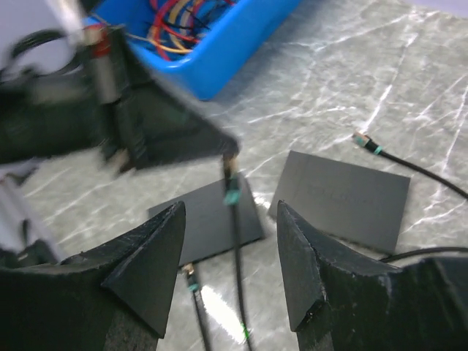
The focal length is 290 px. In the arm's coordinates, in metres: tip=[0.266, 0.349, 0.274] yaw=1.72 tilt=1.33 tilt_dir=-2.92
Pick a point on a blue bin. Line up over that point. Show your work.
Blue bin: pixel (202, 72)
Spot straight below the gripper: (292, 270)
Gap right in the image ≈ -0.106 m
Gap up in the image ≈ 0.284 m
Image right, in the arm's axes = (cos(yaw), sin(yaw)) = (cos(1.72), sin(1.72)) = (-0.149, 0.989)
Image up, in the arm's axes = (-sin(yaw), cos(yaw)) = (-0.989, -0.149)
Move = gap right × image right + gap up × image up = -0.106 × (-0.149, 0.989) + 0.284 × (-0.989, -0.149) = (-0.265, -0.147) m
New position = tip + move = (0.266, 0.349) + (-0.265, -0.147) = (0.001, 0.202) m
Length of the move = √((-0.265)² + (-0.147)²) = 0.303 m
Already lined up (within 0.02 m)? 0.303 ≥ 0.02, so no
